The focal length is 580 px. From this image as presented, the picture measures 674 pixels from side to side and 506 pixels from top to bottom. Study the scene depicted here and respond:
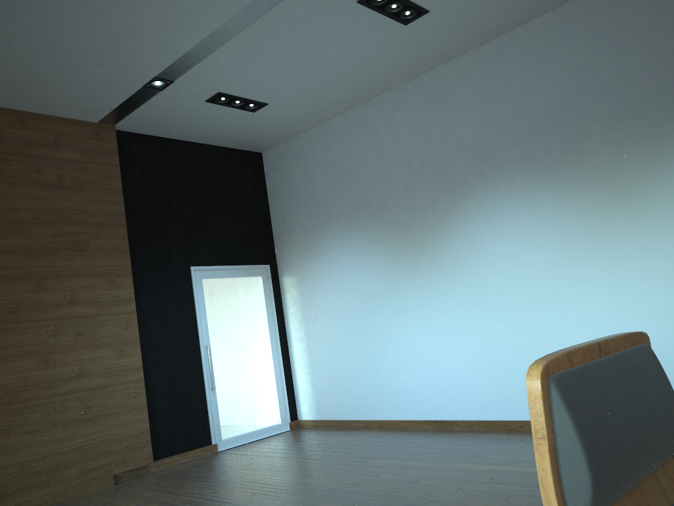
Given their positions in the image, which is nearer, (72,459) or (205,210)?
(72,459)

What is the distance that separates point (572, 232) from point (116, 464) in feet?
15.9

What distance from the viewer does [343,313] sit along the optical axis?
23.0ft

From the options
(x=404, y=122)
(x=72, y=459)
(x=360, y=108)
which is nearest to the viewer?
(x=72, y=459)

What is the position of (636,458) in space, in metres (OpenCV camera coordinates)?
(0.40, 0.24, 0.78)

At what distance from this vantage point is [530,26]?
17.4 feet

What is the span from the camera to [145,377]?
245 inches

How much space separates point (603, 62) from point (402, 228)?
2.47m

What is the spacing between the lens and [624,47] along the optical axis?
15.7 ft

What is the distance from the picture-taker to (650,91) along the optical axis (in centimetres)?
466

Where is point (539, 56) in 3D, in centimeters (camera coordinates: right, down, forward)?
(183, -202, 527)

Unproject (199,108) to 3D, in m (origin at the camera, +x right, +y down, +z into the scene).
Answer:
(-1.46, -1.82, 6.19)

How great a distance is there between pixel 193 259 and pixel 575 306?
4.21 meters

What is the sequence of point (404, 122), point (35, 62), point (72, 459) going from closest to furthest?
point (35, 62)
point (72, 459)
point (404, 122)

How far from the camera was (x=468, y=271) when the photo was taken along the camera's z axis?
5840 mm

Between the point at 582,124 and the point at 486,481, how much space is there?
3110 millimetres

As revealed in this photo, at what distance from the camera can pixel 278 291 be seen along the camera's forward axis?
25.5 feet

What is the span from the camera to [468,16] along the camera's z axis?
16.7ft

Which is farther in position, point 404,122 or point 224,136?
point 224,136

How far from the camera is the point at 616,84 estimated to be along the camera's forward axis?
4.83 metres

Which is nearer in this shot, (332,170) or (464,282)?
(464,282)

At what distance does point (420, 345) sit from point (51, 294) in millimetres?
3743

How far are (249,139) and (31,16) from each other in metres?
3.36
